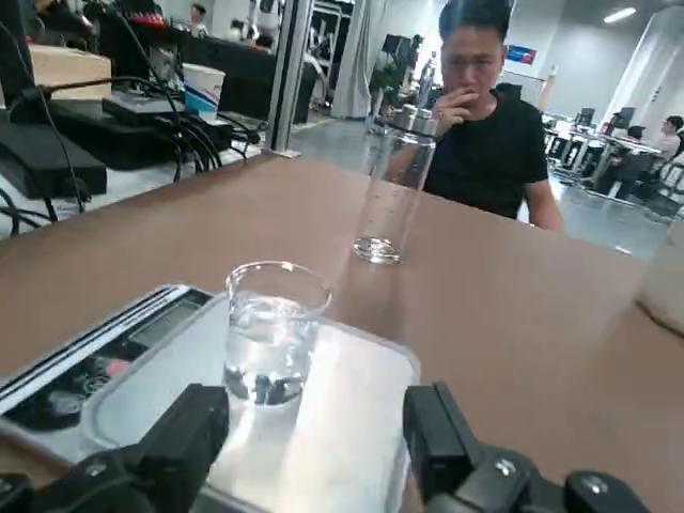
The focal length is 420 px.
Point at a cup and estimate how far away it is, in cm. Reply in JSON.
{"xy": [258, 320], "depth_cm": 19.6}
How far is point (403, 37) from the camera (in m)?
5.776
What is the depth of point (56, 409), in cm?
20.0
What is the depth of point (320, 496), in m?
0.181
